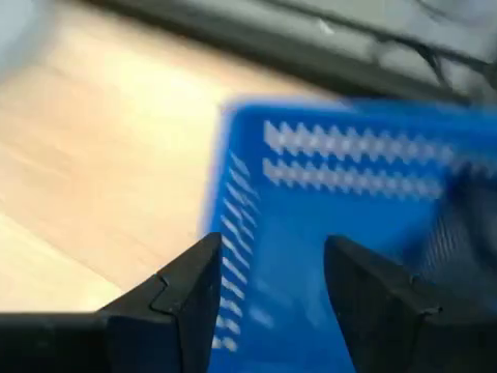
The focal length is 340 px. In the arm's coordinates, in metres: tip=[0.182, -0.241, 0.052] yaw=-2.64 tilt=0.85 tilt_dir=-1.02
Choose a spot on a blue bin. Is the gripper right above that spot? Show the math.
Blue bin: pixel (334, 169)
Going straight down, the gripper lands at: (267, 283)
Gap right in the picture ≈ 0.034 m
Gap up in the picture ≈ 0.049 m
Picture right, in the arm's axes = (cos(yaw), sin(yaw)) = (cos(-2.64), sin(-2.64)) = (-0.877, -0.481)
Picture up, in the arm's axes = (-sin(yaw), cos(yaw)) = (0.481, -0.877)
Move = gap right × picture right + gap up × picture up = 0.034 × (-0.877, -0.481) + 0.049 × (0.481, -0.877) = (-0.006, -0.059) m
Target = tip + move = (0.182, -0.241) + (-0.006, -0.059) = (0.176, -0.300) m
Length of the move = √((-0.006)² + (-0.059)²) = 0.059 m
Lined up (within 0.02 m)? 0.059 ≥ 0.02, so no
